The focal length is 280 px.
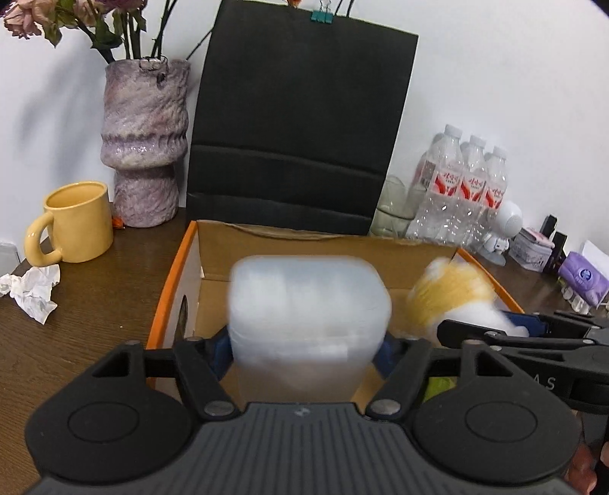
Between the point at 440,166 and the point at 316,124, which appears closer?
the point at 316,124

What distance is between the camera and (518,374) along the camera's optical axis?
6.3cm

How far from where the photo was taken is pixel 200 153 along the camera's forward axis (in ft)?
1.04

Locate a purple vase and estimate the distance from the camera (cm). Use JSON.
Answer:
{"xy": [147, 141], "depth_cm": 29.9}

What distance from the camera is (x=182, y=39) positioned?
1.037ft

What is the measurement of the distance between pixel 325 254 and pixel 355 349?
20.6 cm

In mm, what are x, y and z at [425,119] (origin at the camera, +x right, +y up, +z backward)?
(213, 236, -422)

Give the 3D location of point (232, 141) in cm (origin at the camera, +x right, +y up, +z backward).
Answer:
(-8.5, 13.8, -31.8)

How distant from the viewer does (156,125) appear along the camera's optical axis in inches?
11.57

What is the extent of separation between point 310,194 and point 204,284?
0.17 meters

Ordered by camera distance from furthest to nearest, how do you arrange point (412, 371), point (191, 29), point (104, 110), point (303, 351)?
1. point (191, 29)
2. point (104, 110)
3. point (303, 351)
4. point (412, 371)

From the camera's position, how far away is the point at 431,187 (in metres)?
0.44

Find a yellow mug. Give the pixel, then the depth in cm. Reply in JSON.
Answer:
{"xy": [76, 223], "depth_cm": 25.0}

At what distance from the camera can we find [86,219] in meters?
0.26

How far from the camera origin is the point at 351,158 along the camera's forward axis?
1.111ft

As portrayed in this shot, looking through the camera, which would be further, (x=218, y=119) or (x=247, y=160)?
(x=247, y=160)

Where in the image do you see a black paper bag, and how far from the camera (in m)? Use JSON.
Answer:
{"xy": [301, 114], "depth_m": 0.311}

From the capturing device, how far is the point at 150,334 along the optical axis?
0.14 meters

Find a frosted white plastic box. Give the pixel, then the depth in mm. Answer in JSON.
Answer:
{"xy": [309, 305], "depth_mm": 104}

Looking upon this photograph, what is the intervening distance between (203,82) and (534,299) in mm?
642

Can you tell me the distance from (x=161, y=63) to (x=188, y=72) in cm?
5.1
